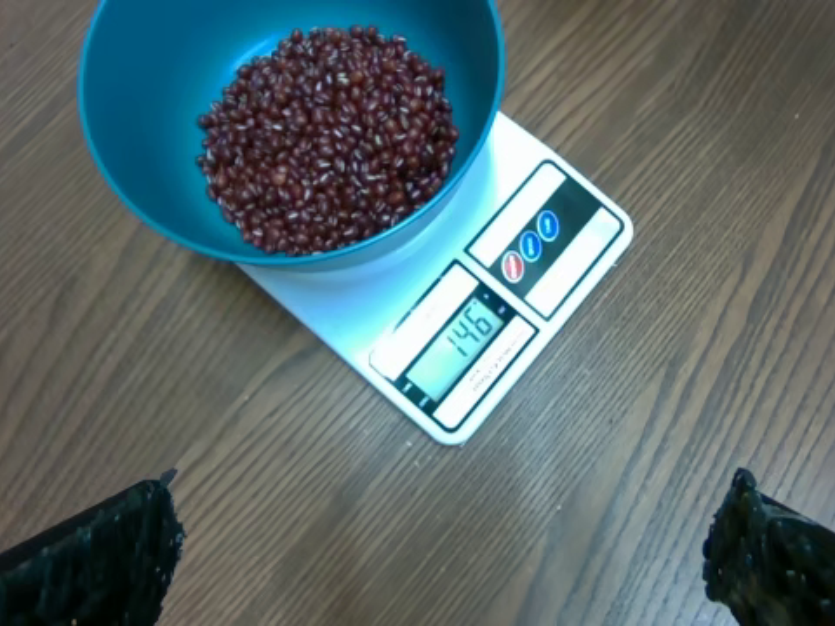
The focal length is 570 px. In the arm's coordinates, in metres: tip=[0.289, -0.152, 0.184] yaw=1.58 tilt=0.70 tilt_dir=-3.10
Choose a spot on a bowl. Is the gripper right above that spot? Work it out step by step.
Bowl: pixel (164, 53)
Spot straight below the gripper: (462, 476)
Error right in the image ≈ -0.135 m
Error up in the image ≈ 0.185 m
Image right, in the arm's axes = (cos(yaw), sin(yaw)) = (cos(1.58), sin(1.58)) = (-0.009, 1.000)
Image up, in the arm's axes = (-sin(yaw), cos(yaw)) = (-1.000, -0.009)
Move = error right × image right + error up × image up = -0.135 × (-0.009, 1.000) + 0.185 × (-1.000, -0.009) = (-0.184, -0.137) m
Target = tip + move = (0.289, -0.152) + (-0.184, -0.137) = (0.105, -0.289) m
Distance to move = √((-0.184)² + (-0.137)²) = 0.229 m
Lined up (within 0.02 m)? 0.229 ≥ 0.02, so no
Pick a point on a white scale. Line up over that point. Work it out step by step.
White scale: pixel (439, 315)
Spot straight below the gripper: (462, 476)
Error right in the image ≈ -0.012 m
Error up in the image ≈ 0.077 m
Image right, in the arm's axes = (cos(yaw), sin(yaw)) = (cos(1.58), sin(1.58)) = (-0.009, 1.000)
Image up, in the arm's axes = (-sin(yaw), cos(yaw)) = (-1.000, -0.009)
Move = error right × image right + error up × image up = -0.012 × (-0.009, 1.000) + 0.077 × (-1.000, -0.009) = (-0.077, -0.013) m
Target = tip + move = (0.289, -0.152) + (-0.077, -0.013) = (0.212, -0.165) m
Distance to move = √((-0.077)² + (-0.013)²) = 0.078 m
Lined up already (within 0.02 m)? 0.078 ≥ 0.02, so no
